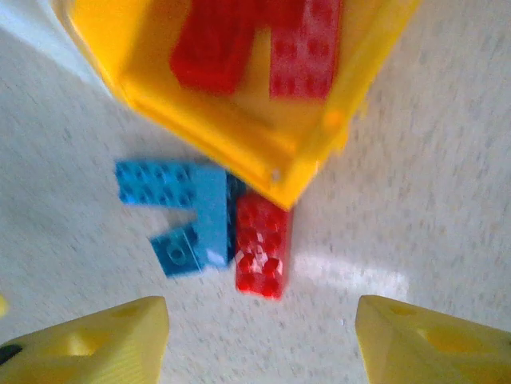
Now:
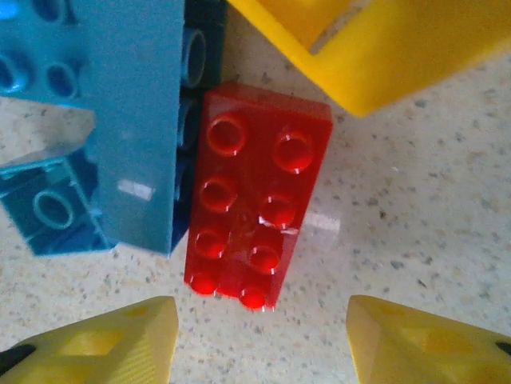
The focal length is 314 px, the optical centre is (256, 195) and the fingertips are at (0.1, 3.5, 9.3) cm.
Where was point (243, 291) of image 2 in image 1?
[262, 289]
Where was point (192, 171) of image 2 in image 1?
[235, 233]
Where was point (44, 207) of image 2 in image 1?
[172, 254]
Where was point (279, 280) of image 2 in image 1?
[280, 283]
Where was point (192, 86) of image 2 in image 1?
[231, 198]
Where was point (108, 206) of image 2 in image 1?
[201, 250]
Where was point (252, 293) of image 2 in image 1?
[266, 289]
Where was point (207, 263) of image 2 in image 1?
[245, 275]
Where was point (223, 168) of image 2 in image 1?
[246, 231]
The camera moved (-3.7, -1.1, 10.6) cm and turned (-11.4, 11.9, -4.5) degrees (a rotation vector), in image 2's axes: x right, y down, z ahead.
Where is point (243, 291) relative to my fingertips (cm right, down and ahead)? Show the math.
Match in image 1: (262, 289)
Lens distortion: small
Corrected for the turn = (262, 289) rotated by (11.4, -11.9, 4.5) degrees = (192, 223)
Shift in y = 223 - 291 = -68 px
Pixels from centre = 223 - 195 = 28 px
Depth = (focal length * move down - pixels from centre * move ahead) / shift = (314 * (-1.1) - 28 * 10.6) / (-68) = (-345.4 - 296.8) / (-68) = -642.2 / (-68) = 9.4 cm
Right of the camera = (x - centre x) * depth / focal length = (243 - 256) * 9.4 / 314 = -0.4 cm
Down from the camera = (y - centre y) * depth / focal length = (291 - 195) * 9.4 / 314 = 2.9 cm
From the fingertips = (right, down, depth) - fingertips = (-0.4, 2.9, 9.4) - (0.1, 3.5, 9.3) = (-0.5, -0.6, 0.1) cm
Between the fingers? yes
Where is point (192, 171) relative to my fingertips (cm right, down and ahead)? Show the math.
Match in image 1: (235, 233)
Lens distortion: small
Corrected for the turn = (235, 233) rotated by (11.4, -11.9, 4.5) degrees = (167, 166)
Shift in x = 167 - 192 = -25 px
Pixels from centre = 167 - 256 = -89 px
Depth = (focal length * move right - pixels from centre * move ahead) / shift = (314 * (-3.7) - (-89) * 10.6) / (-25) = (-1161.8 - (-943.4)) / (-25) = -218.4 / (-25) = 8.7 cm
Right of the camera = (x - centre x) * depth / focal length = (192 - 256) * 8.7 / 314 = -1.8 cm
Down from the camera = (y - centre y) * depth / focal length = (171 - 195) * 8.7 / 314 = -0.7 cm
From the fingertips = (right, down, depth) - fingertips = (-1.8, -0.7, 8.7) - (0.1, 3.5, 9.3) = (-1.9, -4.2, -0.6) cm
Between the fingers? no
